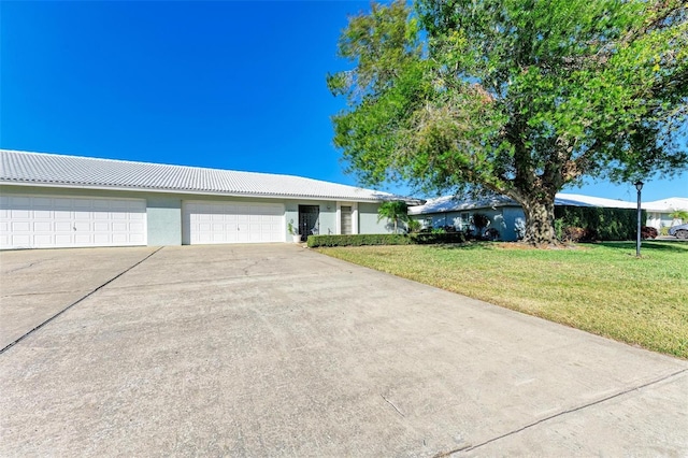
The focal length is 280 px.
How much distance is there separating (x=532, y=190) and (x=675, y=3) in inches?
279

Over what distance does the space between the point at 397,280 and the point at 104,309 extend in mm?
5043

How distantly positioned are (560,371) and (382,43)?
13266 mm

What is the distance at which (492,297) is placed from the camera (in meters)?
4.75

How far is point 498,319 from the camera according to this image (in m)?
3.73

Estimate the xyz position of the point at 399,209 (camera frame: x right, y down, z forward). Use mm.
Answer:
(3227, -1159, 16453)

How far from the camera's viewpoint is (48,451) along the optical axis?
1544mm

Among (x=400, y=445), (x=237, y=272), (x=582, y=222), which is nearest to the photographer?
(x=400, y=445)

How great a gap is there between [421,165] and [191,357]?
855cm

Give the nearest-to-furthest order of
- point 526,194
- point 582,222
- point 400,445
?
point 400,445, point 526,194, point 582,222

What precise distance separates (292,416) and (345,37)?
14398 mm

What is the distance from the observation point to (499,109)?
32.5 ft

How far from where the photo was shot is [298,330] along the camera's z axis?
333 centimetres

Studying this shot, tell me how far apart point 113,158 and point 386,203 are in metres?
16.8

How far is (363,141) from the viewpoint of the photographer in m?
11.2

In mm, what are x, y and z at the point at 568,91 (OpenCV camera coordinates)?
(6941, -4245, 8742)

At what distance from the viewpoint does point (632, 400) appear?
2.06 meters

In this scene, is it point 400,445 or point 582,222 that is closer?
point 400,445

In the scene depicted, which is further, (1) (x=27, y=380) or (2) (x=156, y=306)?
(2) (x=156, y=306)

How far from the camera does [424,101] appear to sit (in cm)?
998

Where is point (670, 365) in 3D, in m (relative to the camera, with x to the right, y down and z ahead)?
(2.98, 1.24, 2.58)

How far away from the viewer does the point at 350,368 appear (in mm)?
2500

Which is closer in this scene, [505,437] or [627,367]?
[505,437]
